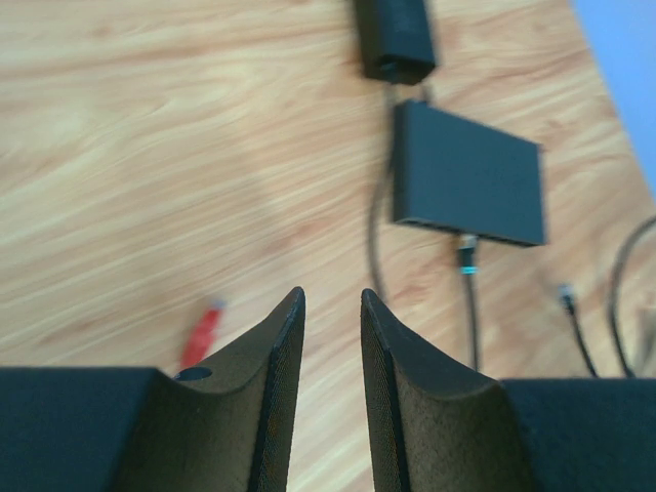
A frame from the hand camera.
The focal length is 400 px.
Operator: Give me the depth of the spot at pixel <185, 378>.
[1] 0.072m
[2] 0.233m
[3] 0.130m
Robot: 1
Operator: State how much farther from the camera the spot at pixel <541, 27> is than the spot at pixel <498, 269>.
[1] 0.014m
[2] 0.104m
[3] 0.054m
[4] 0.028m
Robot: 2
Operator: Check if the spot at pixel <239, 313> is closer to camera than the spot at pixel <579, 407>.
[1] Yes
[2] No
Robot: 2
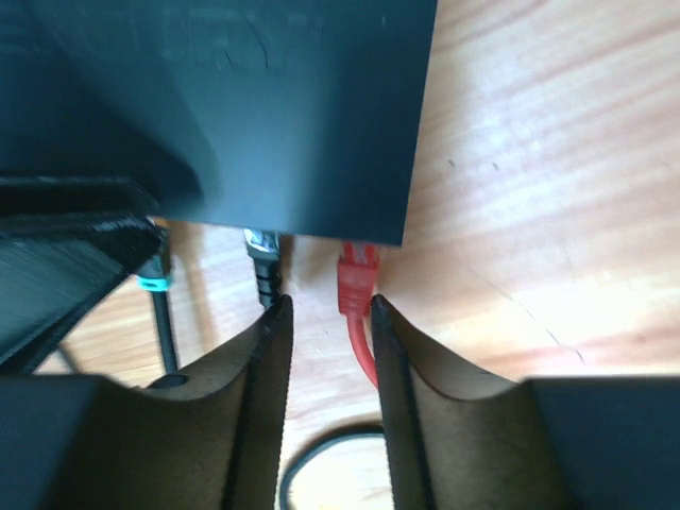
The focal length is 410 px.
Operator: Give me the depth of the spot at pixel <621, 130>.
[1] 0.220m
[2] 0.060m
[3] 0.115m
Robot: 3
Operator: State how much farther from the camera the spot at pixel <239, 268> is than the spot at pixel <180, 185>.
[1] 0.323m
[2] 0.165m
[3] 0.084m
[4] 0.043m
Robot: 4
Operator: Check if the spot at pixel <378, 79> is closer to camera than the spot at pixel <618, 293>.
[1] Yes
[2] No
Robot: 1
